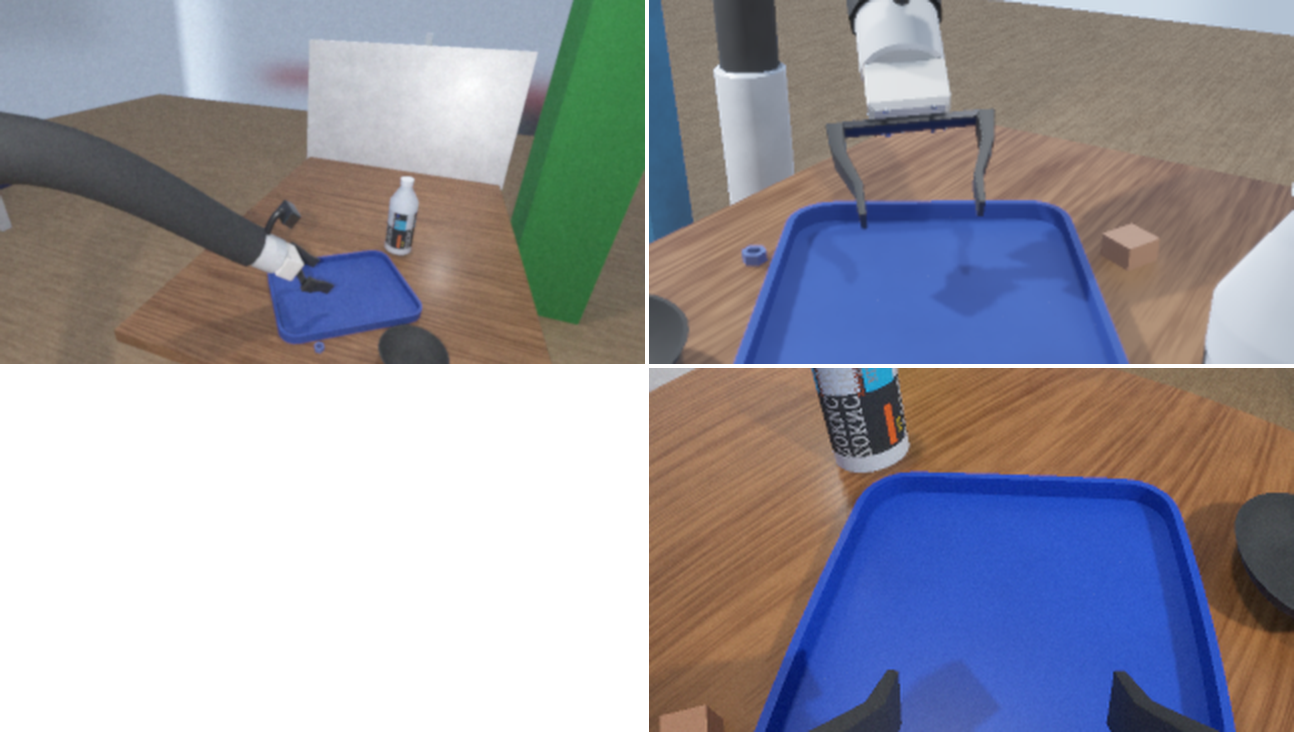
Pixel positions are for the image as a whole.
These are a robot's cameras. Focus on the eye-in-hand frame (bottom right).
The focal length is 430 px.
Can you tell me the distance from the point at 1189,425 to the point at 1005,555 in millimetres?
251

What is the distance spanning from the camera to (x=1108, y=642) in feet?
0.717

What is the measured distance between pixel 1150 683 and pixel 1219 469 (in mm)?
218

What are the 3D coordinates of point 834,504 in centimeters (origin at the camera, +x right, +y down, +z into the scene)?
(-10.6, -3.4, 32.0)

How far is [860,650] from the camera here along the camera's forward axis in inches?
8.87

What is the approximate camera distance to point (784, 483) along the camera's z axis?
344 millimetres

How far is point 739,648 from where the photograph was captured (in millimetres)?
230

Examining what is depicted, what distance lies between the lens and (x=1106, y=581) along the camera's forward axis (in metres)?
0.247

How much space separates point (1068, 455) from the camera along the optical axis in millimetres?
345

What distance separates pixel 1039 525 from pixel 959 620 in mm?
90

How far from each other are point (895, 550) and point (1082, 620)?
126 millimetres

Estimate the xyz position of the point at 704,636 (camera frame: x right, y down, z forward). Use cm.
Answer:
(-17.0, 6.0, 23.5)

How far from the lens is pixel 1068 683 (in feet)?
0.672

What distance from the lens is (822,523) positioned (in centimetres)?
30.4

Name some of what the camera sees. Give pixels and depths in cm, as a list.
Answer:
- tray (997,650): 22.1 cm
